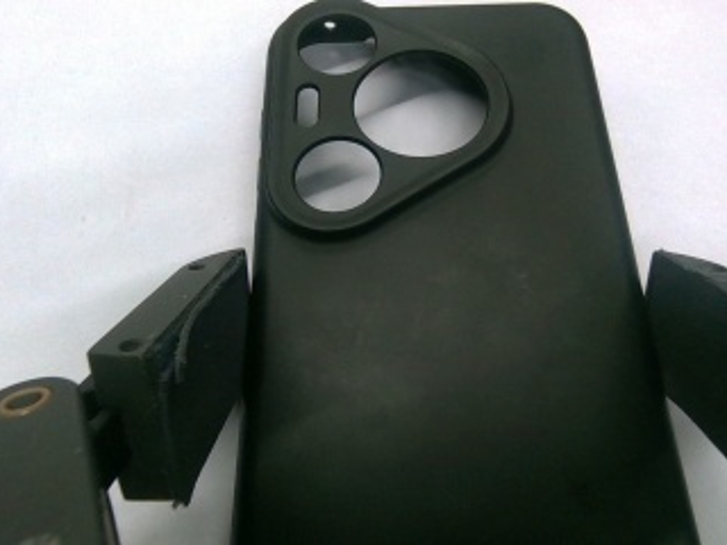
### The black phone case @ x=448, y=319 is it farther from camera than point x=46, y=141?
No

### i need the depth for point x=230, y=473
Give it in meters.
0.086 meters

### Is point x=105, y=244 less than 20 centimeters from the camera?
Yes

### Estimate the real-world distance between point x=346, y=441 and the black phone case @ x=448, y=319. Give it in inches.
1.0 inches

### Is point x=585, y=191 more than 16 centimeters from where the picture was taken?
No

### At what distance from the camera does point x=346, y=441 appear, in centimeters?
7.7 centimeters

